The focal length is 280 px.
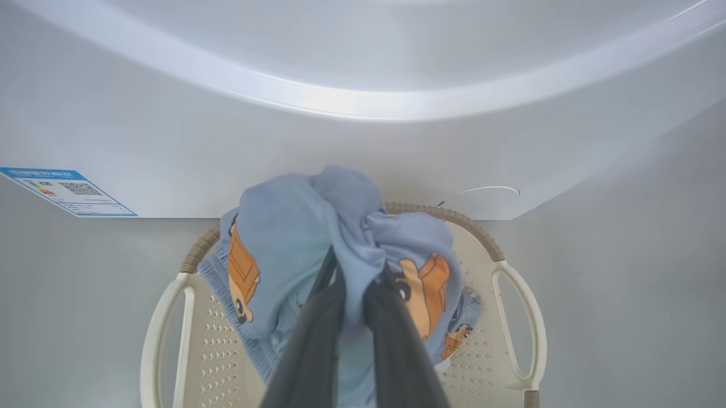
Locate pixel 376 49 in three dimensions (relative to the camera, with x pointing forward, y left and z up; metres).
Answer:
(0.160, -0.009, 0.085)

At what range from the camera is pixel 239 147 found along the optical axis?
0.674 ft

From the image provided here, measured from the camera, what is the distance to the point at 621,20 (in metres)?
0.15

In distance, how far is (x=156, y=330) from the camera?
0.604 ft

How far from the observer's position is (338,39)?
15.2 cm

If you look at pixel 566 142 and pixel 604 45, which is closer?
pixel 604 45

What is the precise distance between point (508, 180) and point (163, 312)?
33.5 cm

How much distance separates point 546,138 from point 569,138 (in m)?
0.02

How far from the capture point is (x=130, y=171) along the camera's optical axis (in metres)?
0.22

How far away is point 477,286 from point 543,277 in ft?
0.68

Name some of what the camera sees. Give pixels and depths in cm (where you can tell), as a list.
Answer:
- clothes (283,226)
- washer (363,147): 22.1 cm

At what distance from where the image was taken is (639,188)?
1.757ft

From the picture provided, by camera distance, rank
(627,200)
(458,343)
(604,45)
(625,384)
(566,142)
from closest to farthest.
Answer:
(604,45)
(566,142)
(458,343)
(625,384)
(627,200)

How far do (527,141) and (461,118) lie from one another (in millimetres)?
79

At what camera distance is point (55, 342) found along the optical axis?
0.935ft

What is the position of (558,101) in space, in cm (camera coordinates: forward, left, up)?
(18.8, -13.4, 6.5)

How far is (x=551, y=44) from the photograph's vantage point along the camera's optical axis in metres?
0.16

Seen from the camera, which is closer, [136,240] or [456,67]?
[456,67]
